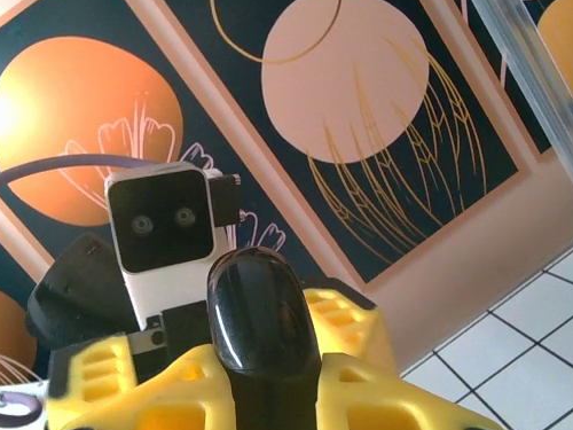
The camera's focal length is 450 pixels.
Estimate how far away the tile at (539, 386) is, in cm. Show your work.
True size ~ 9.3 cm
Opposite edges: (500, 416), (567, 367)
Size in pixels = sqrt((567 - 500)**2 + (416 - 367)**2) = 83 px
Depth = focal length * true size / size in pixels = 450 * 9.3 / 83 = 50.4 cm
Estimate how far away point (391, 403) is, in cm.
7.0
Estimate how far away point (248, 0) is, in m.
0.633
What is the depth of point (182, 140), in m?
0.654
